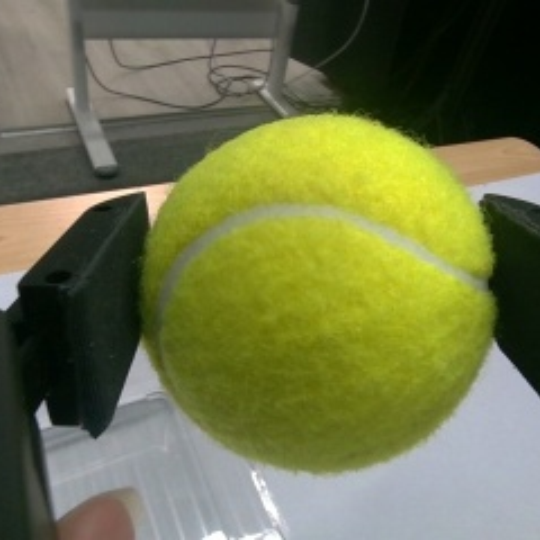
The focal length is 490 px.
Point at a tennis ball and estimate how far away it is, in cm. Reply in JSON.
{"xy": [318, 309], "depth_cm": 8.0}
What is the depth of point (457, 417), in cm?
29.9
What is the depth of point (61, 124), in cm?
168.2
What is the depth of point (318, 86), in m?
2.282
